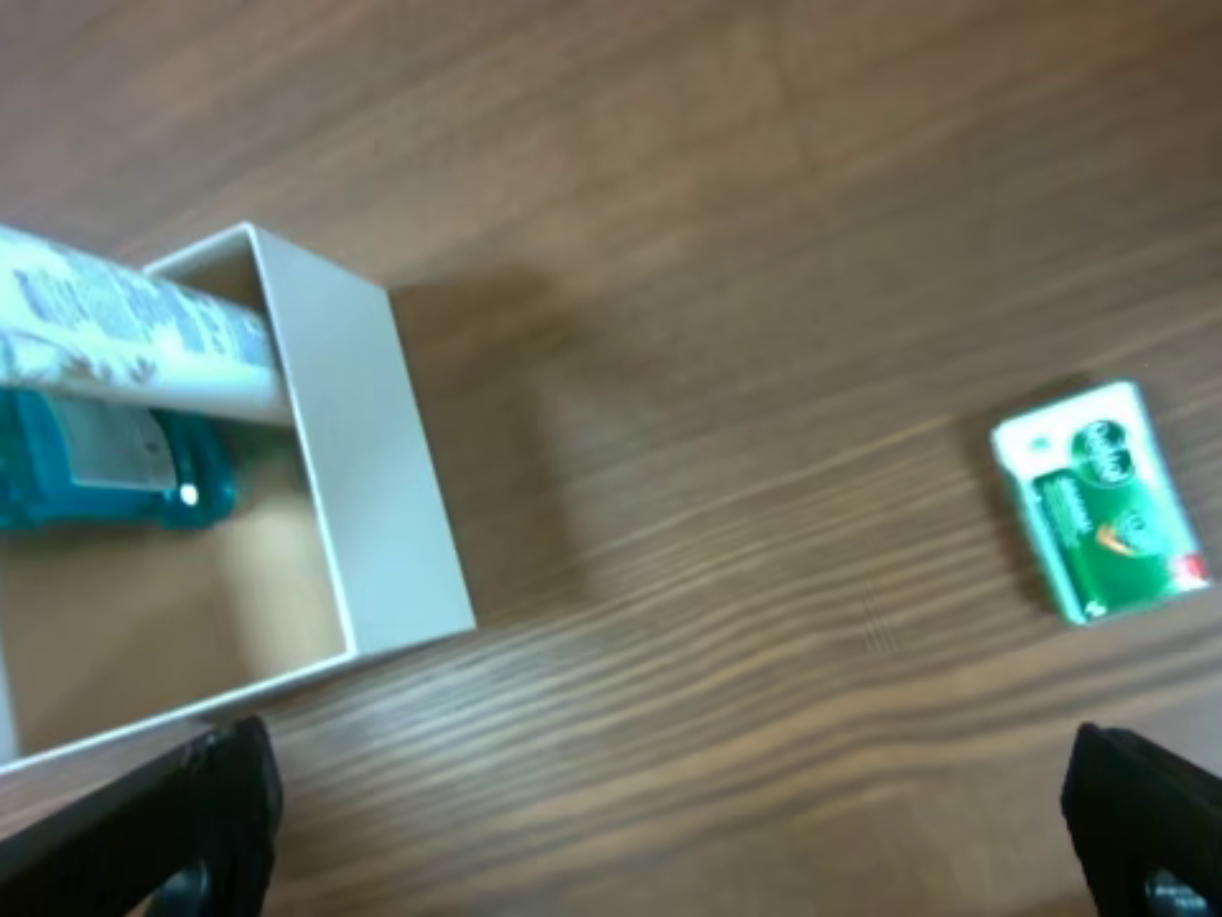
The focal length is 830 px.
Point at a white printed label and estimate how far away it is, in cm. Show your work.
Position in the image: (115, 441)
Edges: (62, 441), (169, 447)
Span in the image = √((169 - 62)² + (447 - 441)²) = 107 px
Physical span ≈ 5.0 cm
Distance from the camera = focal length × physical span / span in the image = 830 × 5.0 / 107 = 38.8 cm
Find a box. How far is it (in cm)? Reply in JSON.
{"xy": [131, 625], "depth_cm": 43.1}
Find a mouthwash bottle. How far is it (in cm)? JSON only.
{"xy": [29, 457], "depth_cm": 33.5}
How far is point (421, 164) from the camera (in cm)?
44.0
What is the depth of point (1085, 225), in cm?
36.5
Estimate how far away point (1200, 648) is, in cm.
34.1
